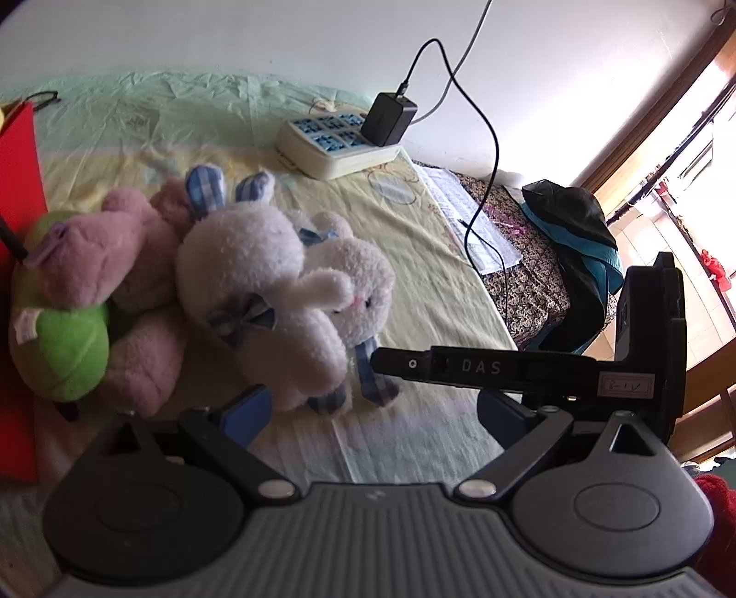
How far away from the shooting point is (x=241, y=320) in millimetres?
167

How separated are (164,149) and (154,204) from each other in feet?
0.533

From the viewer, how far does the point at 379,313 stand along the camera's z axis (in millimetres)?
232

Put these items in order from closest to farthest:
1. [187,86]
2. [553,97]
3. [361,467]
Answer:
[361,467] < [187,86] < [553,97]

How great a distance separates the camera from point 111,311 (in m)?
0.141

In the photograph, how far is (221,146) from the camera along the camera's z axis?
0.321 metres

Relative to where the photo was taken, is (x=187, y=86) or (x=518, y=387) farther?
(x=187, y=86)

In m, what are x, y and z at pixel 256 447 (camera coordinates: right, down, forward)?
(-0.074, 0.086, 0.184)

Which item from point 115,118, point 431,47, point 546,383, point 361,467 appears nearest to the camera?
point 546,383

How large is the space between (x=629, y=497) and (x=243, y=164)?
15.07 inches

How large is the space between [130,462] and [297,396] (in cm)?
13.4

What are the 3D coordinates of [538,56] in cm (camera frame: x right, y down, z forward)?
(36.4, -56.8, 56.4)

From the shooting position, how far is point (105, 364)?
11.6 cm

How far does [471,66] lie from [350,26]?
0.901 feet

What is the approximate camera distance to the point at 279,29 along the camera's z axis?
39.7 centimetres

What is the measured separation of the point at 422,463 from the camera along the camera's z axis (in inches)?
8.88

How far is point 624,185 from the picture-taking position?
105.6 centimetres

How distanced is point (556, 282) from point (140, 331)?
84.5 centimetres

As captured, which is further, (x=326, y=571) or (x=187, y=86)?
(x=187, y=86)

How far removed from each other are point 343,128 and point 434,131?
0.406 m

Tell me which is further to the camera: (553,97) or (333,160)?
(553,97)

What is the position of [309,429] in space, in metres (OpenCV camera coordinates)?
(-0.045, 0.080, 0.207)

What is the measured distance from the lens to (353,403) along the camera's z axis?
231 millimetres
